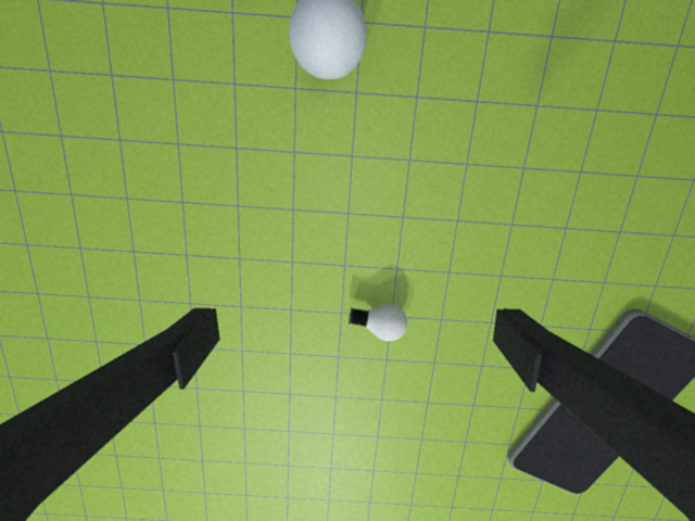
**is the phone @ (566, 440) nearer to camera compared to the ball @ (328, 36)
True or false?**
False.

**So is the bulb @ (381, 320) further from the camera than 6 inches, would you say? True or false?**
True.

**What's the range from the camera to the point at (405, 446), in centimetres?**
27.9

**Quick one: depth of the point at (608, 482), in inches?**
11.4

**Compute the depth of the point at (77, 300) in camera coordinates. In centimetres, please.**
24.3

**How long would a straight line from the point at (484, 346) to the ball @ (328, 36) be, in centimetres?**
22.1

